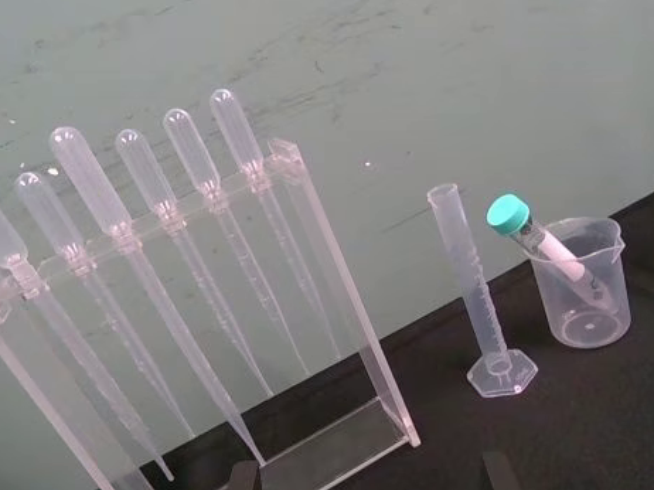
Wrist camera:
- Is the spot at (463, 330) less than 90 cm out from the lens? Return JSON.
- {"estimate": true}
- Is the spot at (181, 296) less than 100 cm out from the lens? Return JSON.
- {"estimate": true}
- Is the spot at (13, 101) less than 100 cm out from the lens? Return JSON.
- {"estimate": true}
